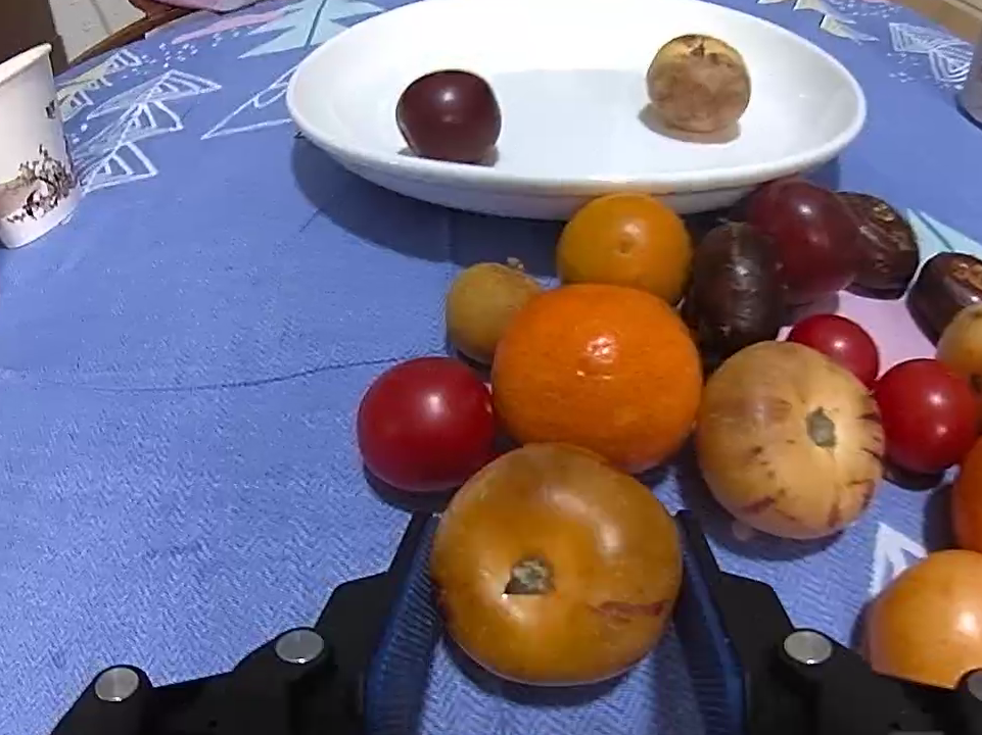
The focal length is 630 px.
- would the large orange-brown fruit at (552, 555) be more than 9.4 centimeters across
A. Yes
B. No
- B.
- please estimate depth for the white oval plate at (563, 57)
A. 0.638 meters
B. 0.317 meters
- B.
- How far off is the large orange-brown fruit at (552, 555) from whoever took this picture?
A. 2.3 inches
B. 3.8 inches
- B.
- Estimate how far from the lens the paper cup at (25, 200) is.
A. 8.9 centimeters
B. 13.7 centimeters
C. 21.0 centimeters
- C.
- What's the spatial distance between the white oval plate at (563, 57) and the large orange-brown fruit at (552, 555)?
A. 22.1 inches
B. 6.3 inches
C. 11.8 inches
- C.
